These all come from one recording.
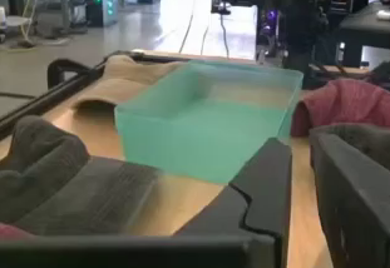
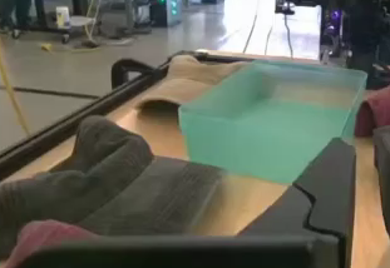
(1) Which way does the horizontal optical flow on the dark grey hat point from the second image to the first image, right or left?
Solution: Left
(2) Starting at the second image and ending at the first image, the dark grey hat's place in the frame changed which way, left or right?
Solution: Left
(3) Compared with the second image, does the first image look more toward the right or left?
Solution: Right
